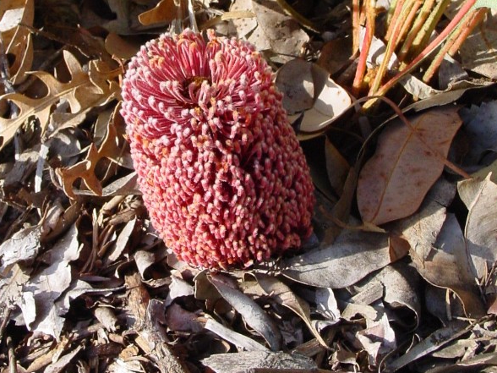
1. How far should the jaws open to grab the dried brown leaf at pixel (406, 165) (centimeters)?
3.0 cm
2. What's the curled dry leaf at pixel (344, 260)'s width (centimeters)?
2.1 cm
3. Verify: width of the banksia flower cone > 10 cm? Return a boolean.
False
4. From the image, estimate how long the banksia flower cone really is. Use centimeters.
9.6 cm
